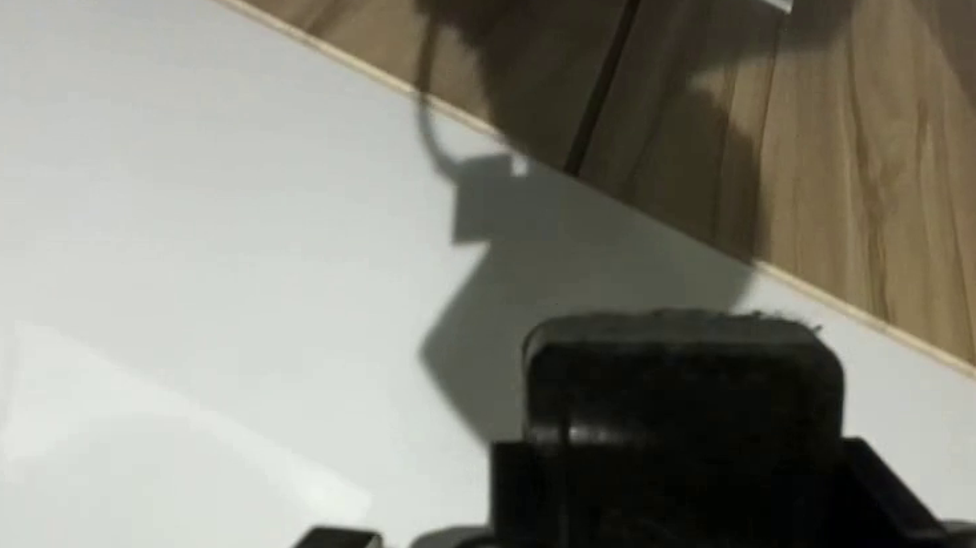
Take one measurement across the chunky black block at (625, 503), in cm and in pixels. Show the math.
True span: about 5.4 cm
Edges: (492, 494), (824, 518)
Span in pixels = sqrt((824 - 492)^2 + (518 - 494)^2) = 333 px
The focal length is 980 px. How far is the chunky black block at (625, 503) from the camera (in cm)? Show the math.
Depth = focal length * true span / span in pixels = 980 * 5.4 / 333 = 15.9 cm
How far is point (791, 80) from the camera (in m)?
0.815
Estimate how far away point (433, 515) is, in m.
0.448
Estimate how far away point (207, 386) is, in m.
0.442
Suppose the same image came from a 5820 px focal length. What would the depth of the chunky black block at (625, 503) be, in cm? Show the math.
Depth = focal length * true span / span in pixels = 5820 * 5.4 / 333 = 94.4 cm
